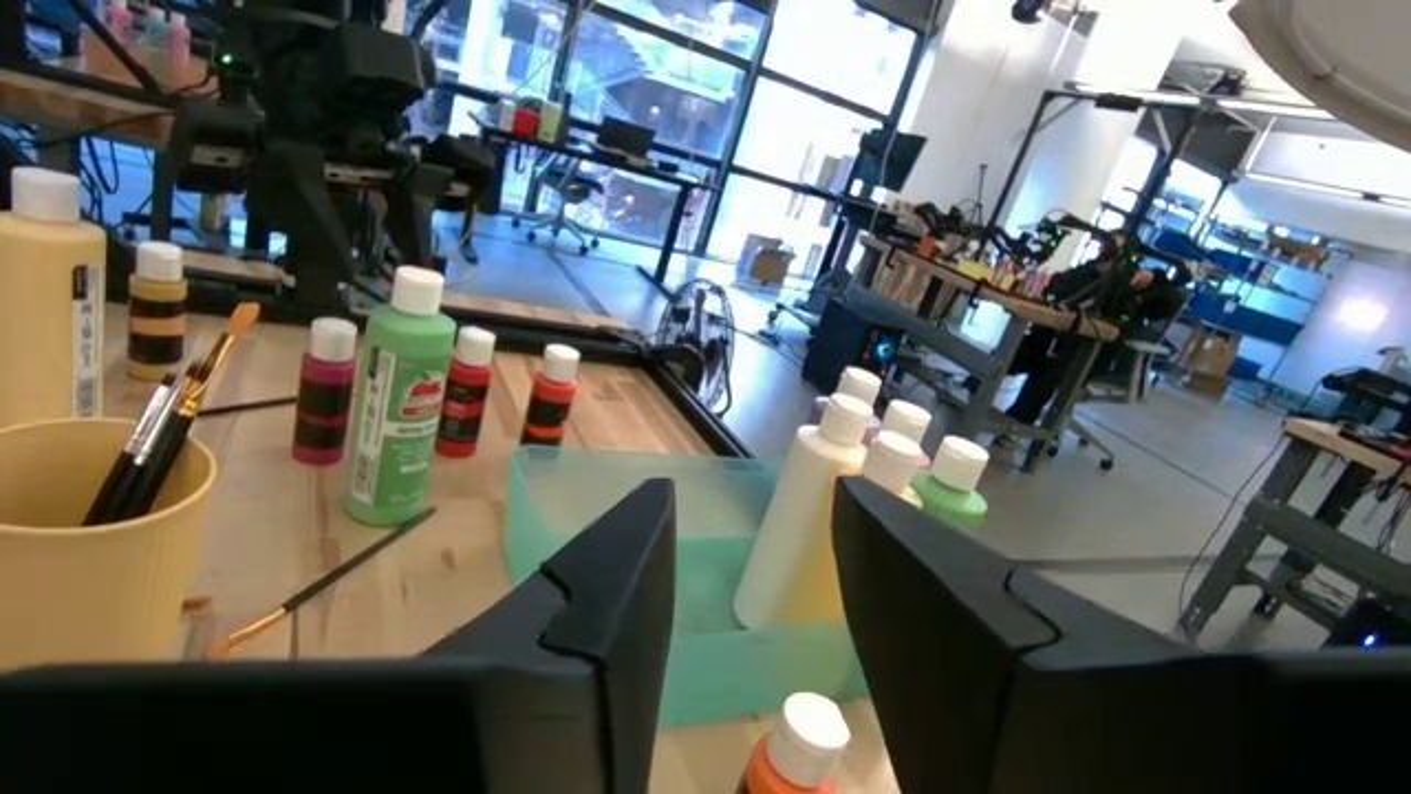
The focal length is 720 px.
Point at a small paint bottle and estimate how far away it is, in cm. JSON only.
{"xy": [468, 384], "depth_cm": 53.6}
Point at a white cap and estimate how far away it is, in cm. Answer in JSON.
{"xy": [810, 735], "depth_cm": 26.1}
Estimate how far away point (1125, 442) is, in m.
4.751
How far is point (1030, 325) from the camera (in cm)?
325.1
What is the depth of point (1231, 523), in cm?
369.2
